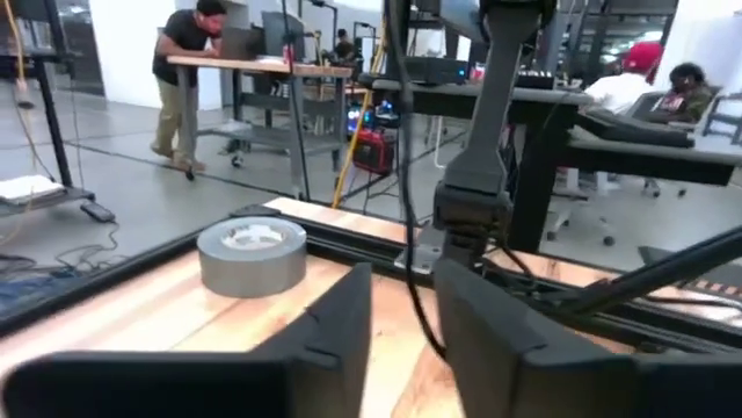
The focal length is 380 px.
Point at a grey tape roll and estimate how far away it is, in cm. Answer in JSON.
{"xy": [251, 247], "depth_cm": 46.3}
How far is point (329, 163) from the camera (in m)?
3.474
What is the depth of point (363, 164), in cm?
347.9
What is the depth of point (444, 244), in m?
0.474
